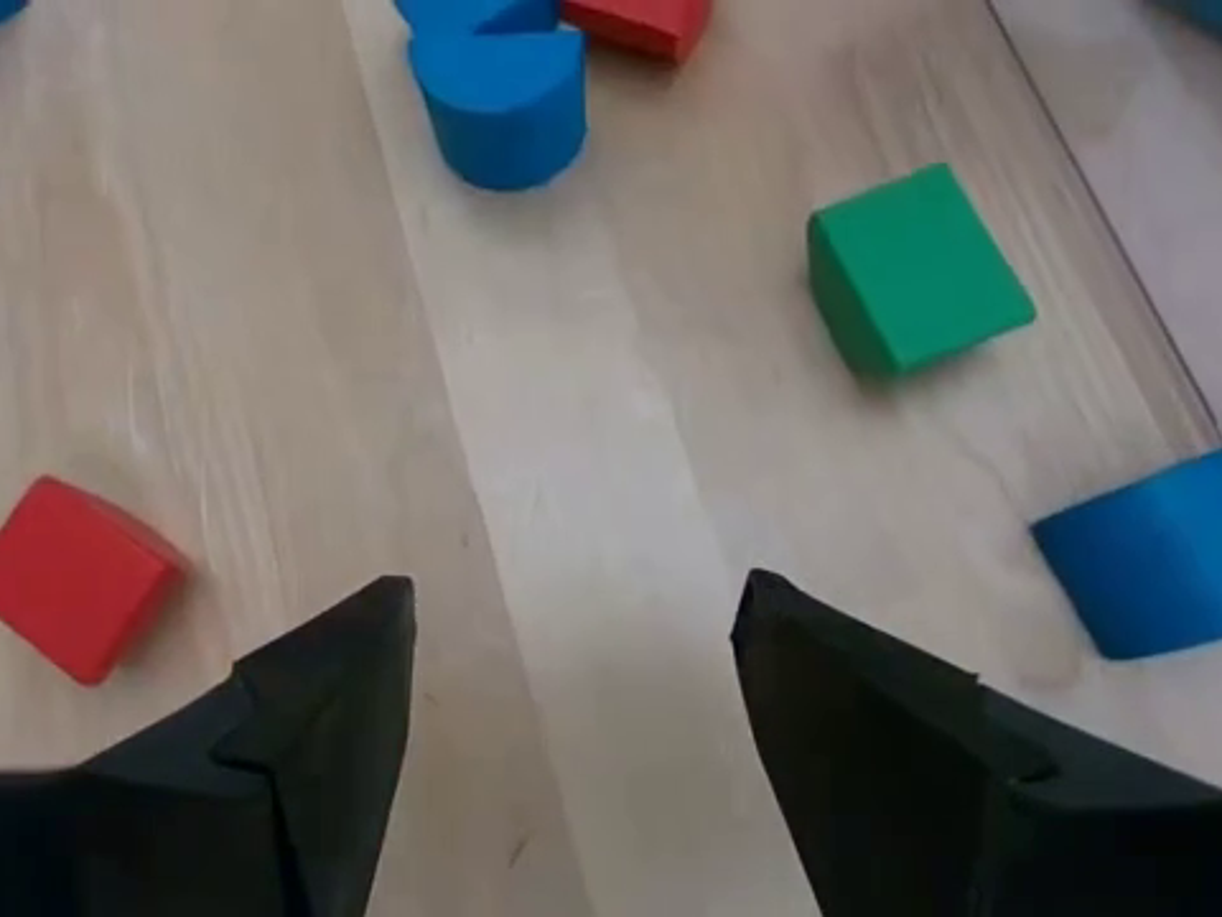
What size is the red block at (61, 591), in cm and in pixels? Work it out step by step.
Physical span: about 3.1 cm
Edges: (27, 637), (120, 513)
Span in pixels = sqrt((120 - 27)^2 + (637 - 513)^2) = 155 px
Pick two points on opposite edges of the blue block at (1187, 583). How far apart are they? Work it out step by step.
Physical span: about 3.0 cm
Edges: (1146, 480), (1211, 641)
Span in pixels = sqrt((1211 - 1146)^2 + (641 - 480)^2) = 174 px
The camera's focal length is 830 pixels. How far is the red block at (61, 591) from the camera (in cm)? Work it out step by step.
Depth = focal length * physical span / span in pixels = 830 * 3.1 / 155 = 16.6 cm
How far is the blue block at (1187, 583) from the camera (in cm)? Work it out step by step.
Depth = focal length * physical span / span in pixels = 830 * 3.0 / 174 = 14.3 cm
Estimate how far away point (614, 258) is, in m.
0.20
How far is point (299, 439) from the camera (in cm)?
19.4
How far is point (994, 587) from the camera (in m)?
0.17
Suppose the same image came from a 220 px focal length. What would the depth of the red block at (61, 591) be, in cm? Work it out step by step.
Depth = focal length * physical span / span in pixels = 220 * 3.1 / 155 = 4.4 cm
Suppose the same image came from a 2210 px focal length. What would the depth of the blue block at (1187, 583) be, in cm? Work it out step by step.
Depth = focal length * physical span / span in pixels = 2210 * 3.0 / 174 = 38.1 cm
